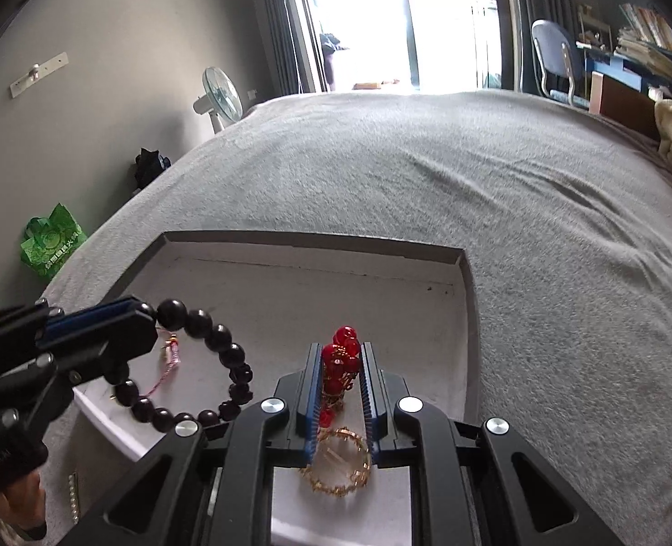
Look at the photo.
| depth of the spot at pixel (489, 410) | 13.0 centimetres |
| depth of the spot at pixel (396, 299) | 20.0 centimetres |
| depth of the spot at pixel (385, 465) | 6.4 centimetres |
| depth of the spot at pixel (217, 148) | 56.7 centimetres |
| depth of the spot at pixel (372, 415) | 7.6 centimetres |
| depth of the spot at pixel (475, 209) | 26.4 centimetres |
